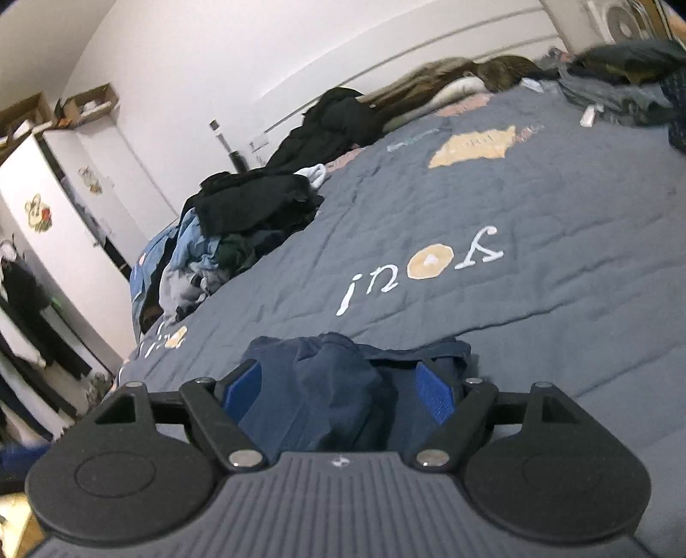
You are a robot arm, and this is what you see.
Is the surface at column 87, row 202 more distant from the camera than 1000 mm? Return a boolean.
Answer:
True
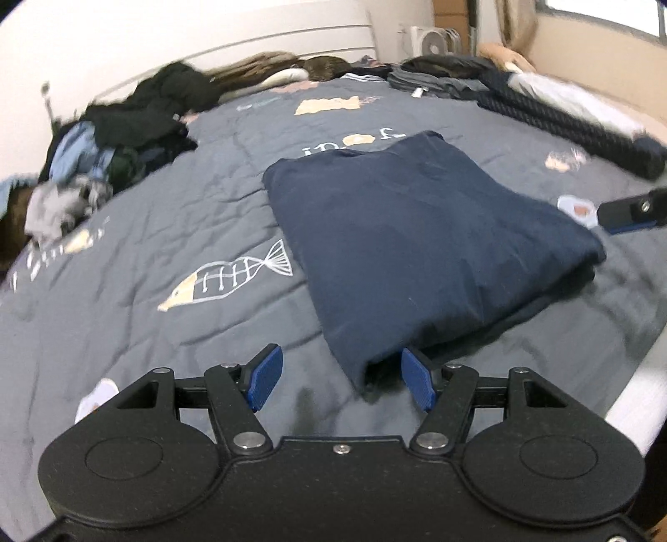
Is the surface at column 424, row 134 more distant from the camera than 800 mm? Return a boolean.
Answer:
False
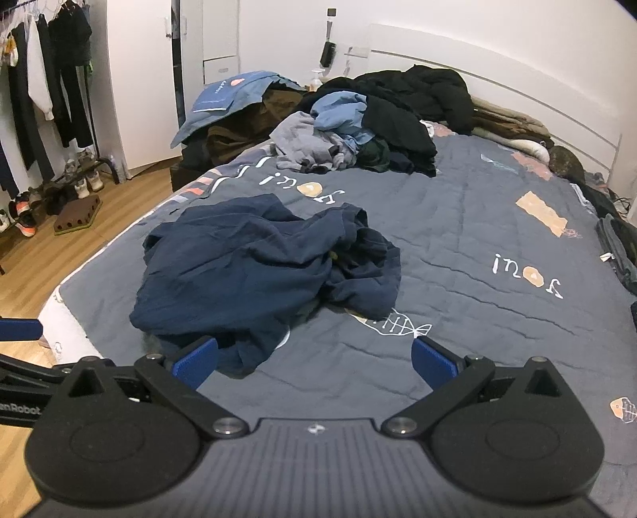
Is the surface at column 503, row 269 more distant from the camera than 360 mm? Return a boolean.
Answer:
True
